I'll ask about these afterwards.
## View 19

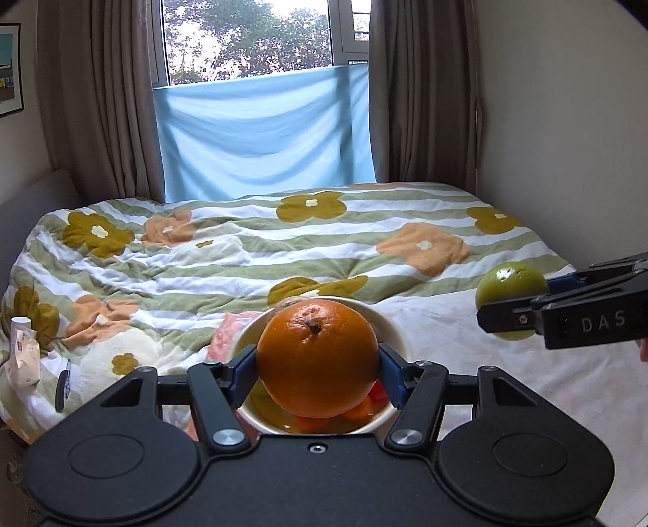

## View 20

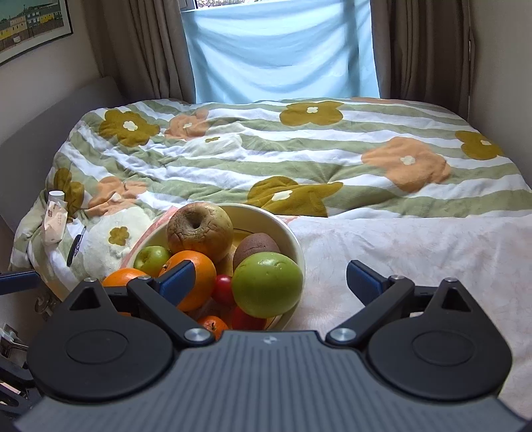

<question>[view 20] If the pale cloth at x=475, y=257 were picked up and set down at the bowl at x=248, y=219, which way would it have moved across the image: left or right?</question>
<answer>left</answer>
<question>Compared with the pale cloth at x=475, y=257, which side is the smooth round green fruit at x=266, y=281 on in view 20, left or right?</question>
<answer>left</answer>
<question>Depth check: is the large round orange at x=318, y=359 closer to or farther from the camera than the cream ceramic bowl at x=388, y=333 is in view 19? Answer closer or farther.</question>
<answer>closer</answer>
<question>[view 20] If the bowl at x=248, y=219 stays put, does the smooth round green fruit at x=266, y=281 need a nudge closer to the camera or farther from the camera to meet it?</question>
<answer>farther</answer>
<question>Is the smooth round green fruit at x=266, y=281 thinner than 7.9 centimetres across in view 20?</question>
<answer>yes</answer>
